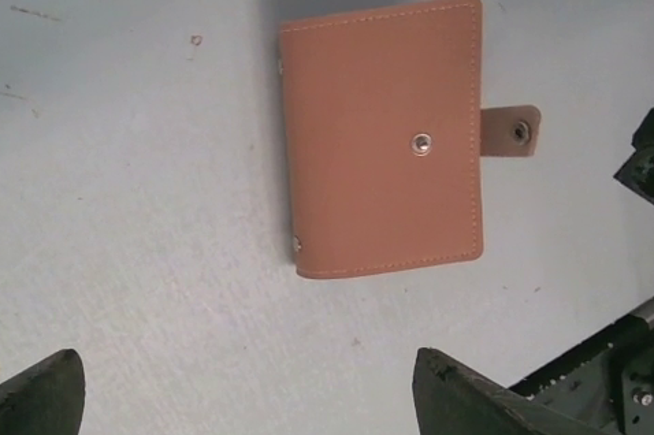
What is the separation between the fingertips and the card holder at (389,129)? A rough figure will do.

Approx. 13 cm.

